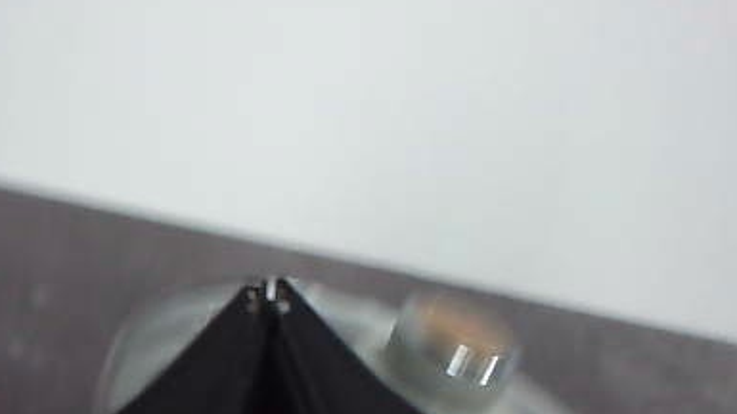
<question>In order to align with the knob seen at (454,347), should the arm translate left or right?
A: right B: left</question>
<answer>A: right</answer>
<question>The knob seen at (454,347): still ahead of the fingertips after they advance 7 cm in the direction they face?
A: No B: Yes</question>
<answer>B: Yes</answer>
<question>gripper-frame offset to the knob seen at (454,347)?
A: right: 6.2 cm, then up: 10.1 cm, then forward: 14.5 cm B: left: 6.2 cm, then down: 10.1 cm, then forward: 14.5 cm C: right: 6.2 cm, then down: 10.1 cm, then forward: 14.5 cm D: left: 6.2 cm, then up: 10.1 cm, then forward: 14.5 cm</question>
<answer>C: right: 6.2 cm, then down: 10.1 cm, then forward: 14.5 cm</answer>
